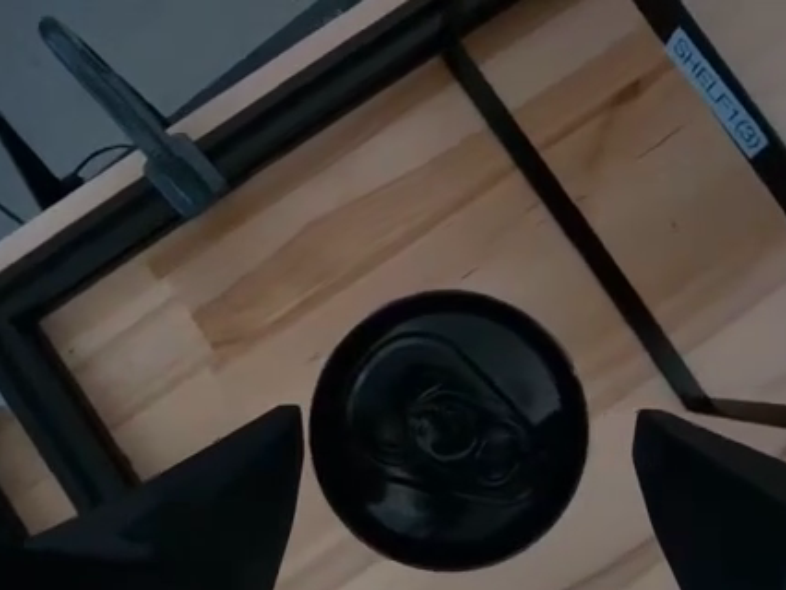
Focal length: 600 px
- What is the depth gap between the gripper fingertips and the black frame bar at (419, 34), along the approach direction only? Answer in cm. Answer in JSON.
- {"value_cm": 19.8}
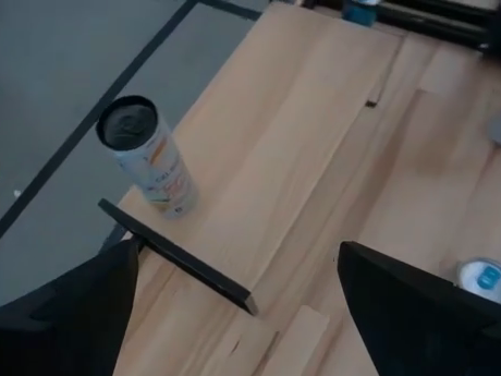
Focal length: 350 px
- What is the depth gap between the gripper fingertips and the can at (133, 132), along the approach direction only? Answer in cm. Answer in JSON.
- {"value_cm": 19.0}
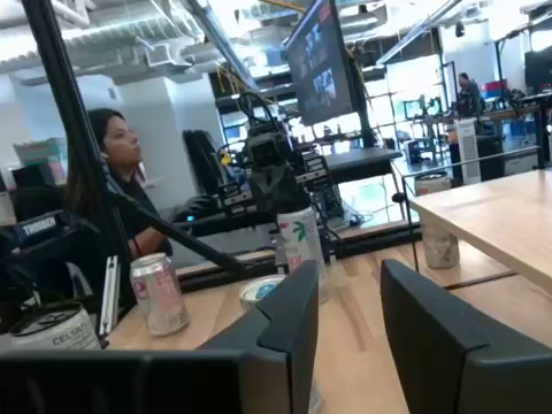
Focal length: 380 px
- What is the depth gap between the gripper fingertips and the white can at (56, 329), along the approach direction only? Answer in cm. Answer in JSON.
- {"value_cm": 15.8}
